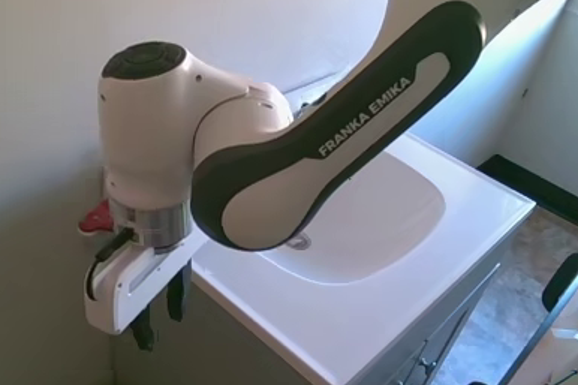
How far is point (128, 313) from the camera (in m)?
0.600
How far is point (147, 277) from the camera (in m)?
0.609
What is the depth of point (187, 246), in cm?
66.7
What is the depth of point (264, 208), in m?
0.458
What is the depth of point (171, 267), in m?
0.649
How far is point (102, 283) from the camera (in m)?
0.558
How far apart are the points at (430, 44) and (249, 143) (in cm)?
15.0
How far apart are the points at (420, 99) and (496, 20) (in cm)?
8.5
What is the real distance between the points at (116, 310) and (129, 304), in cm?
2.2
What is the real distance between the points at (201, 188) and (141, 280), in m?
0.170
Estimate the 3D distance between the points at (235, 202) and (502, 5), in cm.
24.7
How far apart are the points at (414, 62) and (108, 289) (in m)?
0.331
